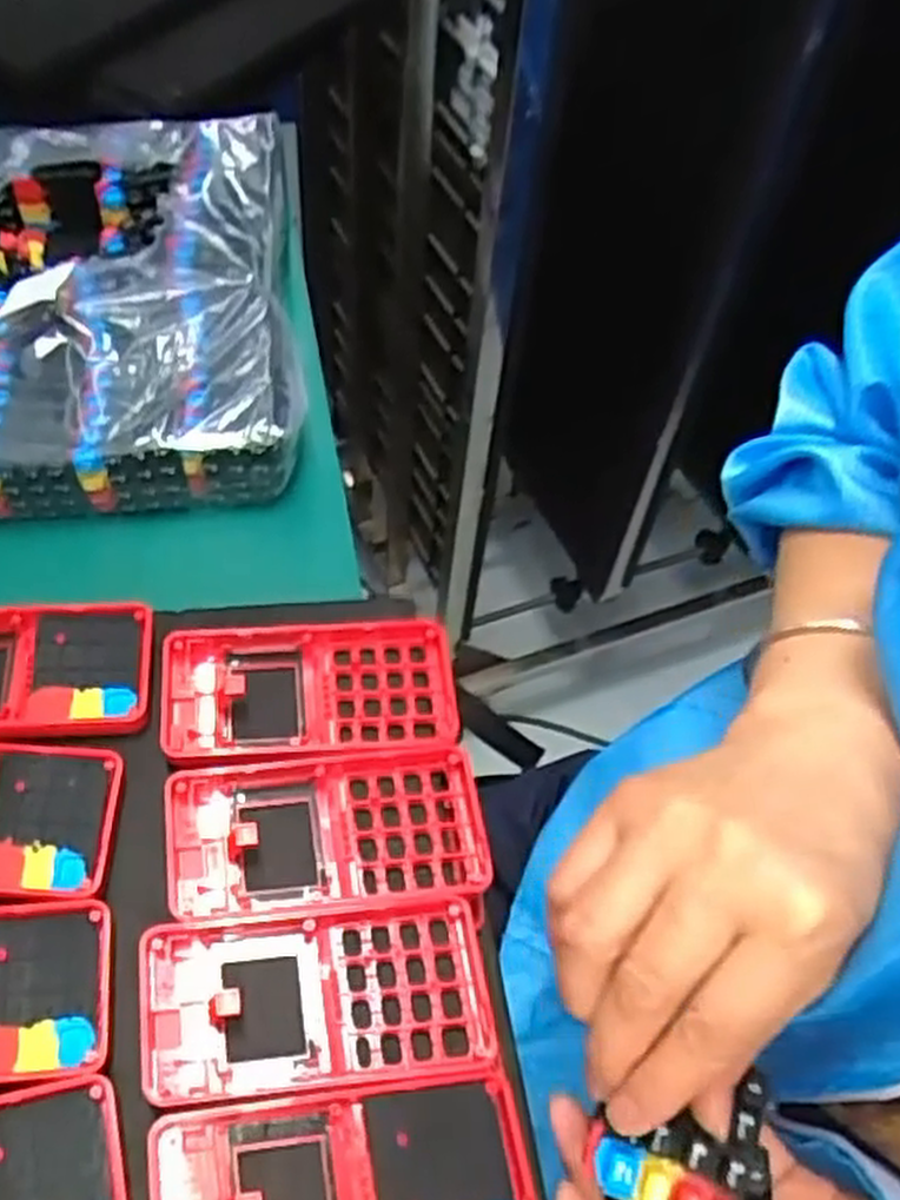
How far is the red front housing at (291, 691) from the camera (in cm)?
40.3
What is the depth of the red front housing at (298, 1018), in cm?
34.2
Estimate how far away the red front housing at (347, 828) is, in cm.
37.4
